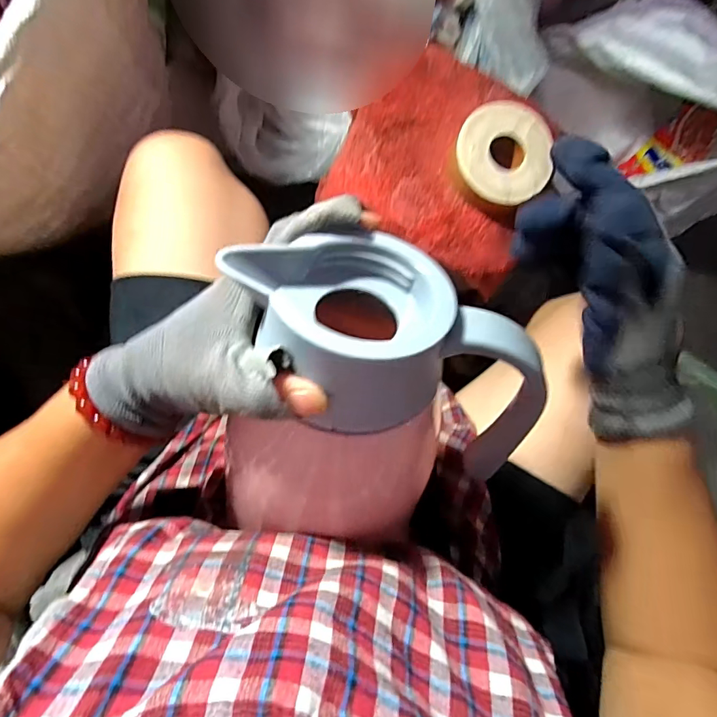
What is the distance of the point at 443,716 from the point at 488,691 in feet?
0.09

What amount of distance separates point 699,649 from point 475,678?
166 millimetres

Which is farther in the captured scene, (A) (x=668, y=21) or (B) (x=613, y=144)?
(B) (x=613, y=144)

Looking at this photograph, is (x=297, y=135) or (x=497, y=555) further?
(x=297, y=135)

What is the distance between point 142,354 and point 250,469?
0.290 feet

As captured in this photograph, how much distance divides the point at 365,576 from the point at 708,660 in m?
0.22

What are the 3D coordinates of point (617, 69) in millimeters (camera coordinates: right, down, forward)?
(388, -432, 669)

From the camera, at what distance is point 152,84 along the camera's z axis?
50.9 cm

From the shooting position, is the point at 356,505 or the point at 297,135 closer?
the point at 356,505

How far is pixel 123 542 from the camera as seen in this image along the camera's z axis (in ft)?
0.79

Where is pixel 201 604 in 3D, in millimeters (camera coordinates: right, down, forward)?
(-69, 108, 196)

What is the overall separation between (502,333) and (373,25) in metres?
0.58

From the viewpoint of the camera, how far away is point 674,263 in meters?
0.24

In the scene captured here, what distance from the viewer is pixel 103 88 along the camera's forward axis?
433mm

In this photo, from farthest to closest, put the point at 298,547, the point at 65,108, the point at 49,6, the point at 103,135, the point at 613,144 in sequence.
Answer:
the point at 613,144, the point at 103,135, the point at 65,108, the point at 49,6, the point at 298,547

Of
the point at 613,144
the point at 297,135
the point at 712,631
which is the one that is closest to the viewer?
the point at 712,631

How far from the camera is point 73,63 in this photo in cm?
38.1

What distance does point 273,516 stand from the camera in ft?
0.87

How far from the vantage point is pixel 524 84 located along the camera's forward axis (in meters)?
0.61

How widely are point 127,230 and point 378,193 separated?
24.7 centimetres

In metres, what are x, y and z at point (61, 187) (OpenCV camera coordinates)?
(-0.300, -0.173, 0.453)

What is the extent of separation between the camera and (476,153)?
438 millimetres

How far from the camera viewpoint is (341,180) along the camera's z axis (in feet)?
1.48
